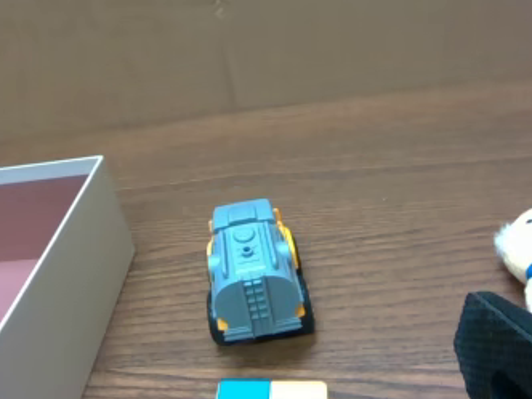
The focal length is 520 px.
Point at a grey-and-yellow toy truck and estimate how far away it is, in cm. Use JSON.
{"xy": [260, 303], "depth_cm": 28.8}
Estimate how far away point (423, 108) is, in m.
0.561
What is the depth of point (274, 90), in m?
0.620
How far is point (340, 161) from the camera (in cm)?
49.7
